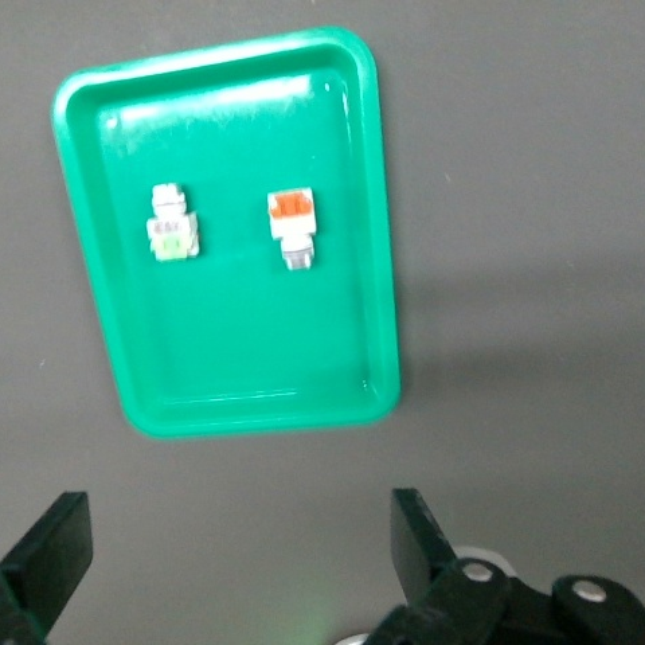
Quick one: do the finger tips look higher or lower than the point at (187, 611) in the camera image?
higher
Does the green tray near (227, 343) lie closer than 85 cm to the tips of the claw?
yes
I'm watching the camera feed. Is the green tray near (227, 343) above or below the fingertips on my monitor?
above
